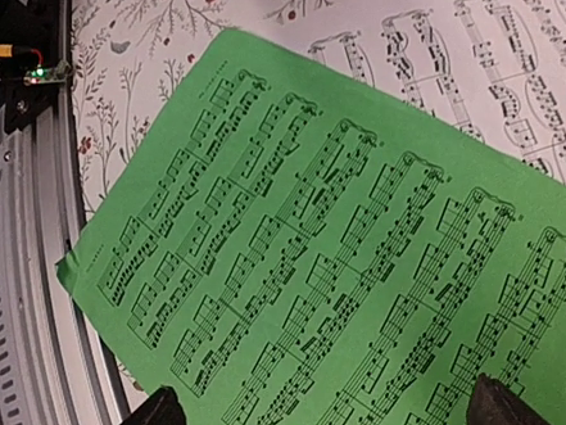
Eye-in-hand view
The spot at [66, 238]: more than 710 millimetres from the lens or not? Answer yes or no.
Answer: No
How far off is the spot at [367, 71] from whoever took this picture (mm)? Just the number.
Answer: 236
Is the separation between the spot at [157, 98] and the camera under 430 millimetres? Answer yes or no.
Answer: Yes
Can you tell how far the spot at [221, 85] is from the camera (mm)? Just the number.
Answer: 269
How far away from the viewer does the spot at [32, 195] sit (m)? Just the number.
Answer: 0.319
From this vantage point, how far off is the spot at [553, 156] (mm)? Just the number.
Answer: 184
